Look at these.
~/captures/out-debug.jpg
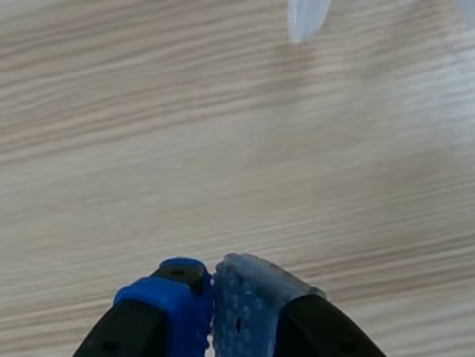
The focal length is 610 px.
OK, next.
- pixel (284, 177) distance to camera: 24.5cm
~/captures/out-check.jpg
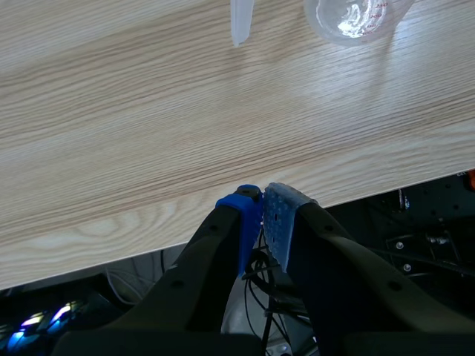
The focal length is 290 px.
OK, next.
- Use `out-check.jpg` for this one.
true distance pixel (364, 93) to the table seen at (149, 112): 17.4cm
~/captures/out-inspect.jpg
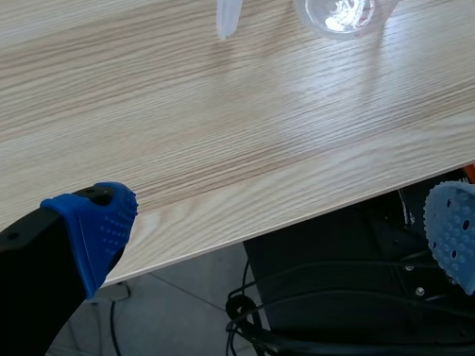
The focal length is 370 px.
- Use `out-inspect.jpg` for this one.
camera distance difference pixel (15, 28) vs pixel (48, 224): 22.4cm
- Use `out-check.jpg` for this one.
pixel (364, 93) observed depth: 22.0cm
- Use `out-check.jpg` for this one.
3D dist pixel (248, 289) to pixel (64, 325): 58.1cm
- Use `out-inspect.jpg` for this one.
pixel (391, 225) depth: 44.3cm
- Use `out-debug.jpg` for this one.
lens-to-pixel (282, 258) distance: 23.4cm
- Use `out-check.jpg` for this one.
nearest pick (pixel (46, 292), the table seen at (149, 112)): the table seen at (149, 112)
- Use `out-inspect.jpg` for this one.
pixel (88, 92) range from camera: 28.2cm
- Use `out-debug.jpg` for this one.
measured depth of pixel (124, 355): 7.2cm
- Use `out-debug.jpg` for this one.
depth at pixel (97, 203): 25.7cm
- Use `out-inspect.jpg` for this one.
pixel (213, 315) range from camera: 91.5cm
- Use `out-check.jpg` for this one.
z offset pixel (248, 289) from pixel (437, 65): 66.3cm
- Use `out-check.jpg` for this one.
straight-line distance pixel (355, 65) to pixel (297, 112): 5.7cm
